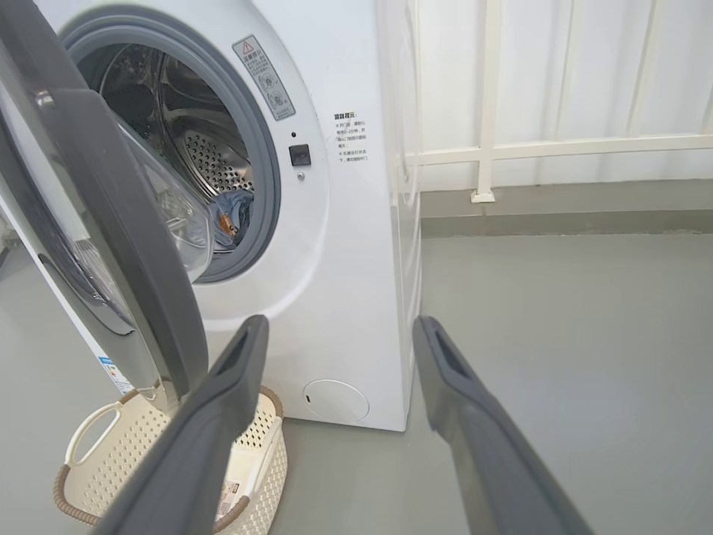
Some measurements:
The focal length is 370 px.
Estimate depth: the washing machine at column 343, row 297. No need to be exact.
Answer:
Maybe 0.44 meters.
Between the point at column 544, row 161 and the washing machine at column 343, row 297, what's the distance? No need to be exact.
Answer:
About 1.00 meters.
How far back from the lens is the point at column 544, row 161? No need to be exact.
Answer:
Estimated at 1.16 meters.
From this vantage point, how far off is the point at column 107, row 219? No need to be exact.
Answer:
0.18 meters.
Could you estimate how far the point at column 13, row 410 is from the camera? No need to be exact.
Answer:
The depth is 0.71 meters.
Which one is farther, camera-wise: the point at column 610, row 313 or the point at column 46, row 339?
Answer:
I think the point at column 46, row 339.
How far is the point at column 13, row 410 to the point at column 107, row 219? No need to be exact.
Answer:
Around 0.87 meters, point to point.
